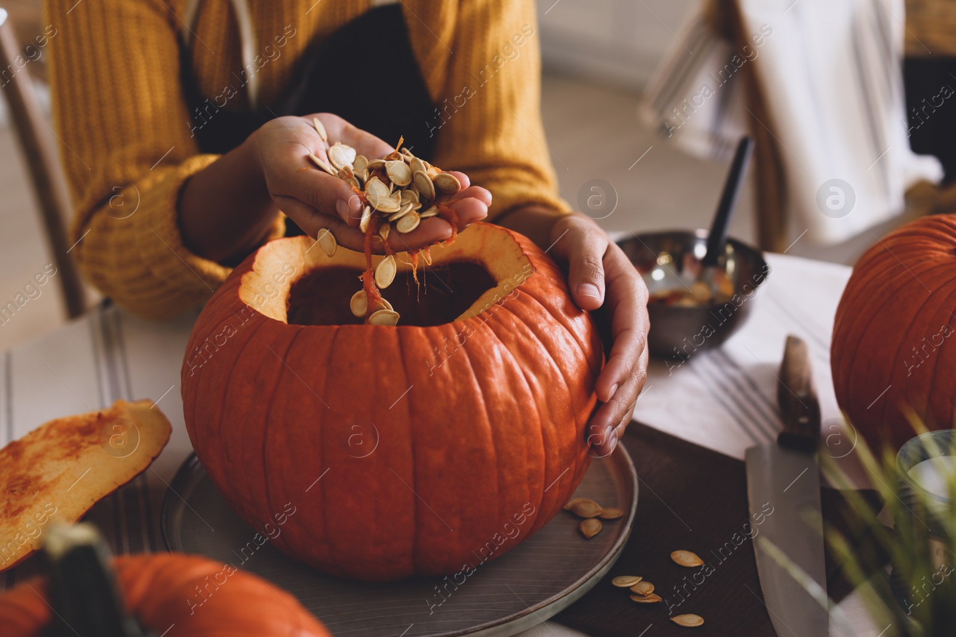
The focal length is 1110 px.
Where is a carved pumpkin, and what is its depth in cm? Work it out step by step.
Position in the image: (394, 404)
Opposite edges: (184, 407), (595, 398)
Apparent size = √((595 - 184)² + (407 - 398)²) = 411 px
True size ≈ 25.3 cm
Depth = focal length × true size / apparent size = 1110 × 25.3 / 411 = 68.3 cm
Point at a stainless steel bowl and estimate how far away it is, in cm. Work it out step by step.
Position in the image: (683, 272)
Opposite edges: (652, 234), (729, 337)
Apparent size = √((729 - 652)² + (337 - 234)²) = 129 px
True size ≈ 11.4 cm
Depth = focal length × true size / apparent size = 1110 × 11.4 / 129 = 98.1 cm
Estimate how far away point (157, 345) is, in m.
0.957
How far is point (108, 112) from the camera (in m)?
1.001
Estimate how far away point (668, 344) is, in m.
0.908
